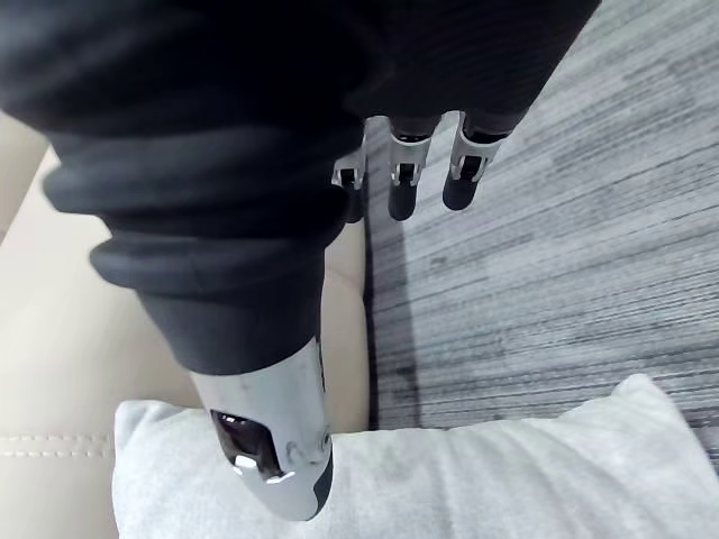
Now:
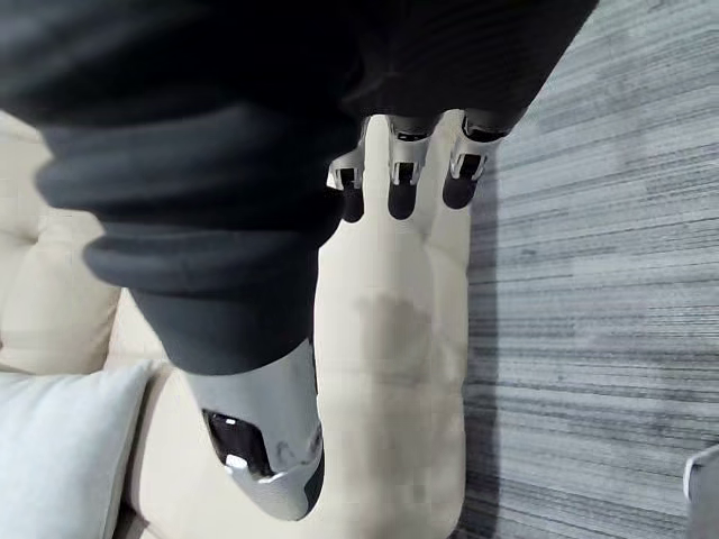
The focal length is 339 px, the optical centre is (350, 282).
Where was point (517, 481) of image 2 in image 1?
out of view
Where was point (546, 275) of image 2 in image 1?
[460, 284]
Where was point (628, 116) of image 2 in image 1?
hidden
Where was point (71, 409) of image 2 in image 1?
out of view
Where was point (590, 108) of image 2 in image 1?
hidden
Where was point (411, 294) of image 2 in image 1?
hidden
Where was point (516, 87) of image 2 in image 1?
on the gripper
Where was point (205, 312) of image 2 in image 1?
on the gripper
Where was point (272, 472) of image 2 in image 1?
on the gripper
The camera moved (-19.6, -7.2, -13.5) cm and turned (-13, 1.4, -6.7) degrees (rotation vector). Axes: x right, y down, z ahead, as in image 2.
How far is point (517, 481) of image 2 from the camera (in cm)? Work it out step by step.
Match in image 1: out of view, so can't triangulate
Depth by eye ≈ 53.0 cm
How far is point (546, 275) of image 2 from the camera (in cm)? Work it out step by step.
Match in image 1: (460, 284)
Lens distortion: small
Without the rotation = (460, 284) rotated by (13, -1.4, 6.7) degrees = (457, 219)
Parallax in x = 457 - 546 = -89 px
Pixels from centre = 457 - 350 = 107 px
Depth = (focal length · move right - pixels from centre · move ahead) / parallax = (339 · (-19.6) - 107 · (-13.5)) / (-89) = (-6644.4 - (-1444.5)) / (-89) = -5199.9 / (-89) = 58.4 cm
